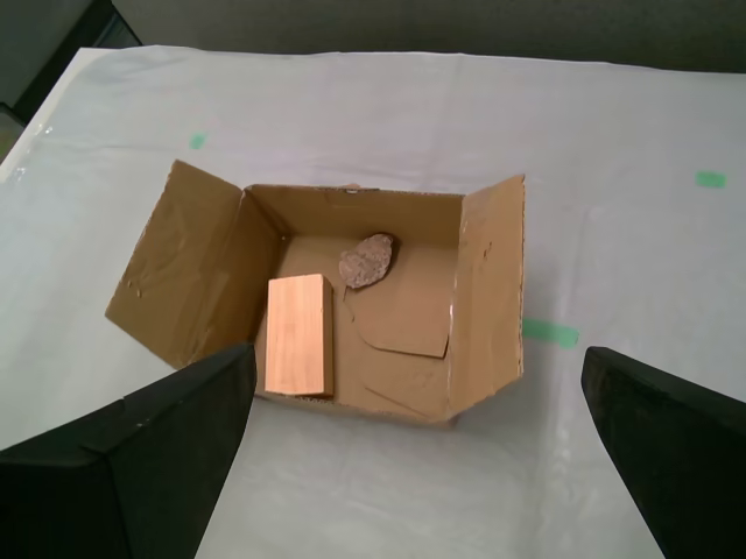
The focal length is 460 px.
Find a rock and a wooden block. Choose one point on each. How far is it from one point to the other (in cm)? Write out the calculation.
Rock: at (364, 264), depth ≈ 47.9 cm
Wooden block: at (298, 305), depth ≈ 45.3 cm
Difference across the image ≈ 7.6 cm
Depth difference = 47.9 − 45.3 = 2.6 cm
Straight-line distance = √(difference across the image² + depth difference²) = √(7.6² + 2.6²) = 8.0 cm
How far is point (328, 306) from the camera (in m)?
0.466
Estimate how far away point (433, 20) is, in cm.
68.7
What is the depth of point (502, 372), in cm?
28.3
